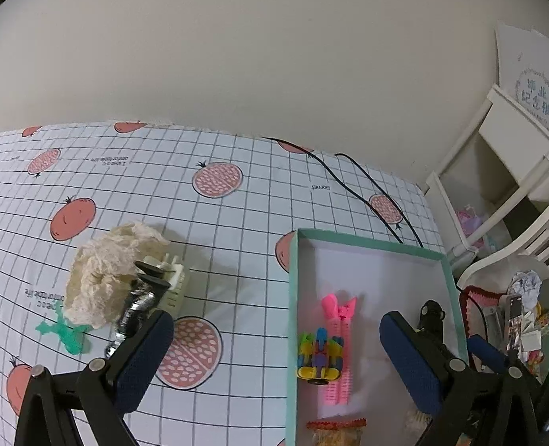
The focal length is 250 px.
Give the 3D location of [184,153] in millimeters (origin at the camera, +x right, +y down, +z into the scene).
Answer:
(-132, -104, 334)

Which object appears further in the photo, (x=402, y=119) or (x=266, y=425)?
(x=402, y=119)

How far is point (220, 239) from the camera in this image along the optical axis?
26.4 cm

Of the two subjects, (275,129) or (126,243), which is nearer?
(126,243)

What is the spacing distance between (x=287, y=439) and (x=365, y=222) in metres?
0.290

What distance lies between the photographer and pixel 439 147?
0.441m

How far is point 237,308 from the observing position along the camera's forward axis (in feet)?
0.729

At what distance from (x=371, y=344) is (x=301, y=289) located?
99mm

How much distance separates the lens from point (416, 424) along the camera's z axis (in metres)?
0.154

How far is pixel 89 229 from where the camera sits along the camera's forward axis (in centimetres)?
22.7

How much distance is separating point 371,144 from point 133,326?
0.504 metres

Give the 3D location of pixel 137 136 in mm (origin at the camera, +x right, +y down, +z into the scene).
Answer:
(-222, -145, 337)

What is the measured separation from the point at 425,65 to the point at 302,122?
0.892 ft

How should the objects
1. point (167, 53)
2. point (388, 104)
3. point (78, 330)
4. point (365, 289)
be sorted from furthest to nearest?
point (388, 104) → point (167, 53) → point (365, 289) → point (78, 330)

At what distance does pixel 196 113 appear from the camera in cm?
42.0

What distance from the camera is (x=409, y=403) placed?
7.24 inches

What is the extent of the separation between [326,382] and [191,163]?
31.1 cm

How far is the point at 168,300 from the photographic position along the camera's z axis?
18.9cm

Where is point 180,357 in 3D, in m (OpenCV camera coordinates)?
(-0.084, 0.117, 0.181)

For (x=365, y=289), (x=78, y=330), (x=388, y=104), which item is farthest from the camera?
(x=388, y=104)

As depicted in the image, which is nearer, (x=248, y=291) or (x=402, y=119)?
(x=248, y=291)

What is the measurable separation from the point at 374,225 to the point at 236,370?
267mm

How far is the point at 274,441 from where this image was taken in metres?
0.150
